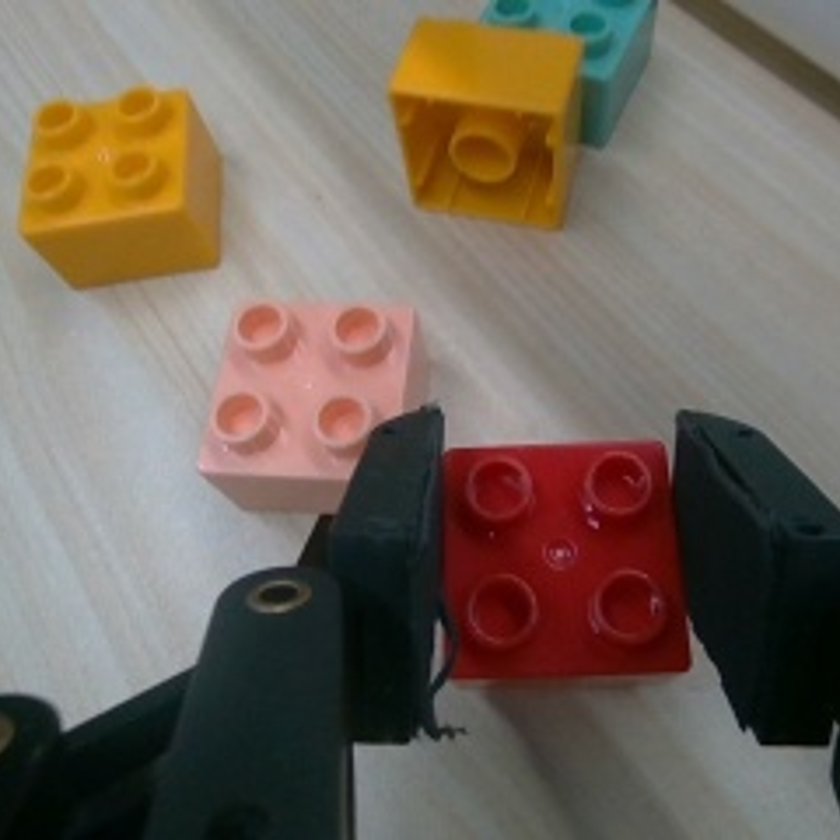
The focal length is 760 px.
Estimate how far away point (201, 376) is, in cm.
14.6
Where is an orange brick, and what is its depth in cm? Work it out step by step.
Location: (120, 187)
Edge pixels: (21, 200), (219, 170)
Size in pixels = √((219 − 21)² + (200 − 170)²) = 200 px
True size ≈ 3.7 cm
Depth = focal length × true size / size in pixels = 760 × 3.7 / 200 = 14.1 cm
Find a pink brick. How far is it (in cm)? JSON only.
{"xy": [306, 400], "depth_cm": 12.1}
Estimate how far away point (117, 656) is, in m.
0.125
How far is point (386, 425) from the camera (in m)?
0.110
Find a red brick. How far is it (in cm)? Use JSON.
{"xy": [558, 565], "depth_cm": 9.6}
